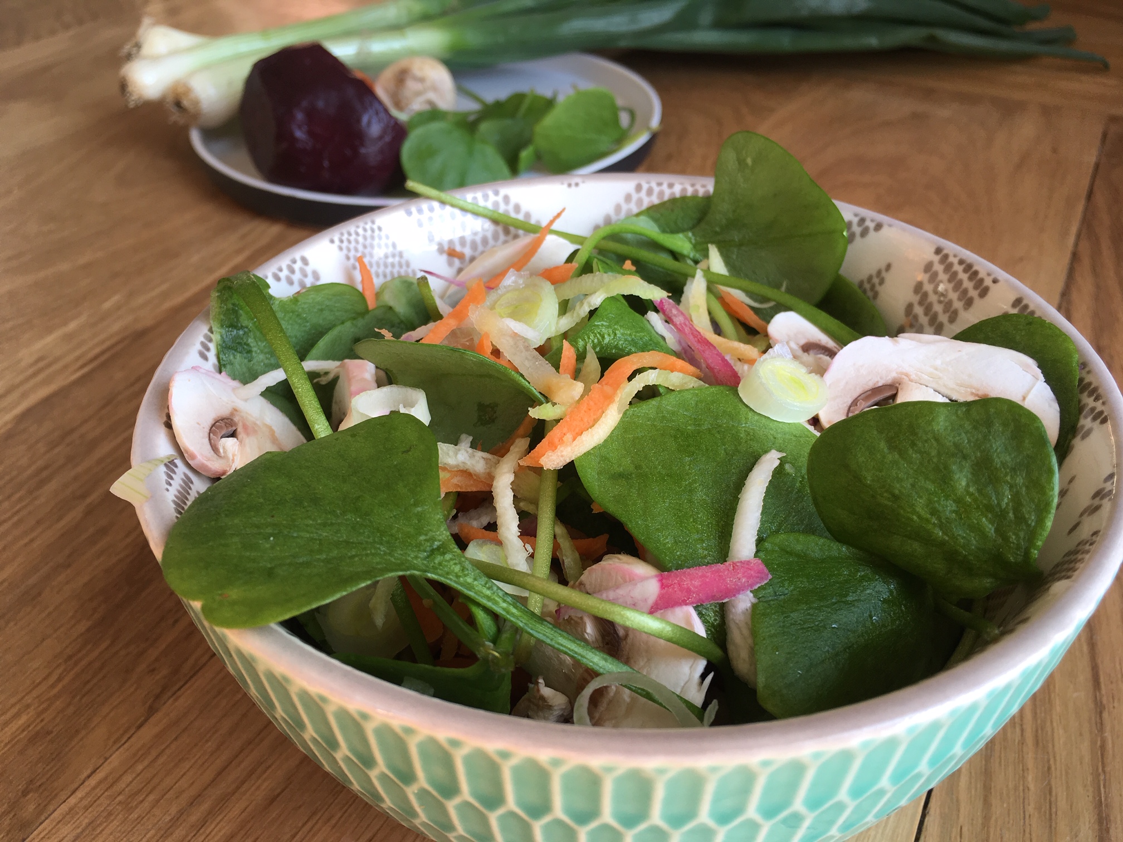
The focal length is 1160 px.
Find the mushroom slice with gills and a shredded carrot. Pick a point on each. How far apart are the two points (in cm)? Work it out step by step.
Mushroom slice with gills: at (936, 376), depth ≈ 18.6 cm
Shredded carrot: at (602, 399), depth ≈ 17.2 cm
Offset across the image ≈ 5.4 cm
Depth offset = 18.6 − 17.2 = 1.4 cm
Straight-line distance = √(offset across the image² + depth offset²) = √(5.4² + 1.4²) = 5.6 cm
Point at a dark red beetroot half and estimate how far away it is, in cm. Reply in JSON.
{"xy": [318, 125], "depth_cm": 34.3}
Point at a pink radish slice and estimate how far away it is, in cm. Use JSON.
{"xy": [688, 585], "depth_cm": 15.7}
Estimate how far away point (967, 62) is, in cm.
47.6
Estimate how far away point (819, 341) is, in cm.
20.3
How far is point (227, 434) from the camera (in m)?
0.177
